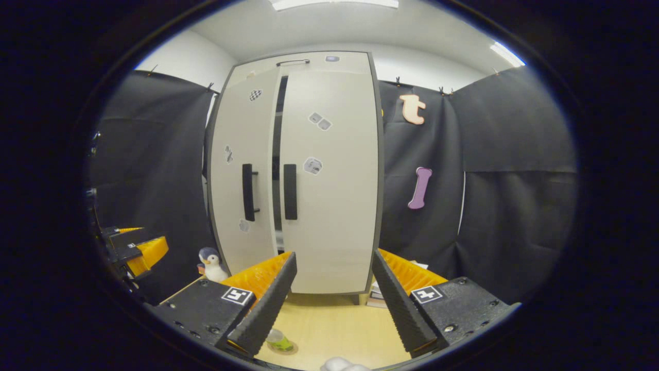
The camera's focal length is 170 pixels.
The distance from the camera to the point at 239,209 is 39.1 cm.
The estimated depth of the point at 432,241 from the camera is 94.7 cm.
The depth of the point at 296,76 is 38.0 cm.
